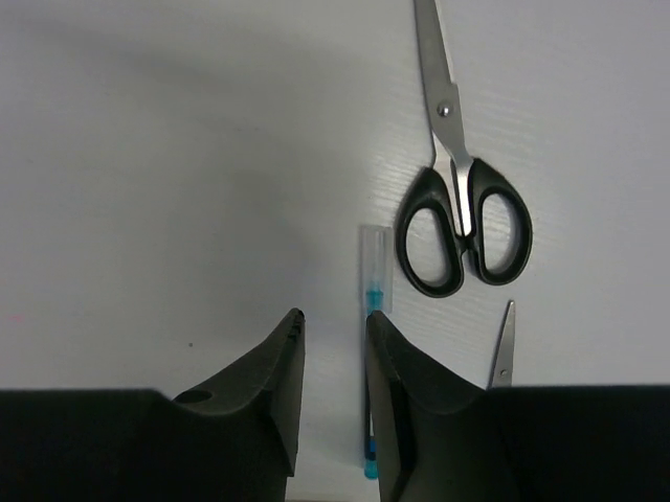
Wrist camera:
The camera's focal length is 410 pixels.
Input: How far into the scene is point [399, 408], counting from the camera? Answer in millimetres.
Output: 68
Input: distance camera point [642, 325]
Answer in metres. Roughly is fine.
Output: 0.21
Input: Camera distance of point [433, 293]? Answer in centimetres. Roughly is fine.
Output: 20
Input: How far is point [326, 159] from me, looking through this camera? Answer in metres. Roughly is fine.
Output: 0.19
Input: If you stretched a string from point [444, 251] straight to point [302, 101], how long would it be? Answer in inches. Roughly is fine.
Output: 4
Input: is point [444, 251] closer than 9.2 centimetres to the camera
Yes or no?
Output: no
